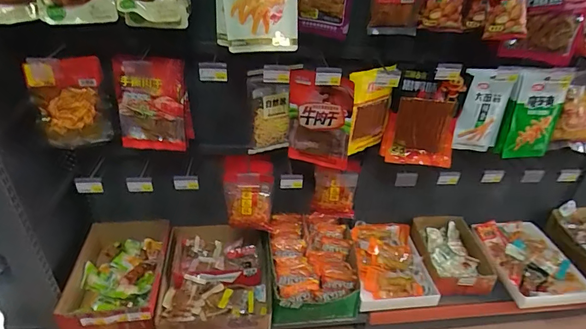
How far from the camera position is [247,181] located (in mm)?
1091

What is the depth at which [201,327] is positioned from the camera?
44.69 inches

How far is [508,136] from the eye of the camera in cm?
109.9

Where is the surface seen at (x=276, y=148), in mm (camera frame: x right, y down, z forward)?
(-46, -47, 1125)

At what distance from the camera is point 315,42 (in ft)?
3.452

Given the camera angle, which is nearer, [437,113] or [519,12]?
[519,12]

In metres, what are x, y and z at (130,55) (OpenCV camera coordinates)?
(-0.367, -0.247, 0.912)

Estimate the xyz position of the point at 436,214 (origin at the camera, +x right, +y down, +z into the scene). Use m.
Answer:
(0.541, 0.189, 1.458)

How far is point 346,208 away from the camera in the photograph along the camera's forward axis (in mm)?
1246

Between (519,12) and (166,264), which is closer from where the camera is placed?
(519,12)

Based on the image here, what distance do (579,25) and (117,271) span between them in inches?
58.32

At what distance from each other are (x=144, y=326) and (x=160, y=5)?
0.852 meters

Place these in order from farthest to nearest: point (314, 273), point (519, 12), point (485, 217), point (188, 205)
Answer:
point (485, 217)
point (188, 205)
point (314, 273)
point (519, 12)

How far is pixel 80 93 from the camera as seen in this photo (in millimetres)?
957

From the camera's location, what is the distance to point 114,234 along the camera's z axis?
4.436 ft

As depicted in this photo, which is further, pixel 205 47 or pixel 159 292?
pixel 159 292

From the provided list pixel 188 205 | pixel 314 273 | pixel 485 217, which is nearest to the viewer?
pixel 314 273

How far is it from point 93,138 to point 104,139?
0.027 m

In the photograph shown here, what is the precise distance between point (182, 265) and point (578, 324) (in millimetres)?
1429

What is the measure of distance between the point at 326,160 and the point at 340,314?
48.2 centimetres

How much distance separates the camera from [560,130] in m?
1.169

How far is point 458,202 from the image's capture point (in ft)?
4.529

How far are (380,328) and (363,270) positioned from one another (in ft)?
0.733
